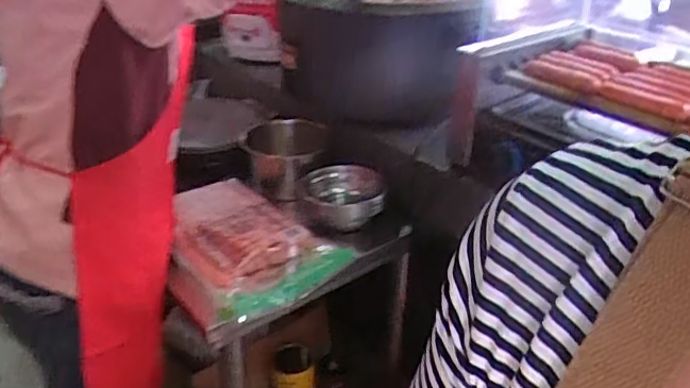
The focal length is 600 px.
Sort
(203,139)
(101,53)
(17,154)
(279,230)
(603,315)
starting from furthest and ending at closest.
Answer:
1. (203,139)
2. (279,230)
3. (17,154)
4. (101,53)
5. (603,315)

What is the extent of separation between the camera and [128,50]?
31.86 inches

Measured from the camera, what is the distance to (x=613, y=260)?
0.229 metres

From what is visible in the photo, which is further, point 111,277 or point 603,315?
point 111,277

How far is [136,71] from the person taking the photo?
87.3 cm

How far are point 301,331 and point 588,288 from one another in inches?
46.11

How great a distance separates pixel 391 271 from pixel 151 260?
0.600m

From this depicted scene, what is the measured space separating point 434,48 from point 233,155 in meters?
0.458

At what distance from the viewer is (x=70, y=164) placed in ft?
2.813

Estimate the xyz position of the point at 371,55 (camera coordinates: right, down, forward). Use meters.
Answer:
(0.050, -0.259, 1.122)

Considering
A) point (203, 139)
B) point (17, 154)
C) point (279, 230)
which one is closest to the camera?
point (17, 154)

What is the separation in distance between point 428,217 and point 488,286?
2.721 ft

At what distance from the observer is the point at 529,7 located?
3.650 feet

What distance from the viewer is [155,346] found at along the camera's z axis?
0.944 m

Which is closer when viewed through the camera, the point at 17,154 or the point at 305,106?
the point at 17,154

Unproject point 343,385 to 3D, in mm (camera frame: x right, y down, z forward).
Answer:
(-3, 454, 1424)

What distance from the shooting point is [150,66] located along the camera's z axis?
2.910 feet

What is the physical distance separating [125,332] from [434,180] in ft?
1.849

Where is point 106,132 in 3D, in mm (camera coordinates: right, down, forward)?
(-377, -98, 948)

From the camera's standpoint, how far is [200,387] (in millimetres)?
1277

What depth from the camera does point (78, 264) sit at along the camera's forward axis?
87.4 centimetres

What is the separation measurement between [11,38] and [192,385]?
767mm

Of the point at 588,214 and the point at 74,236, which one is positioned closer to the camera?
the point at 588,214
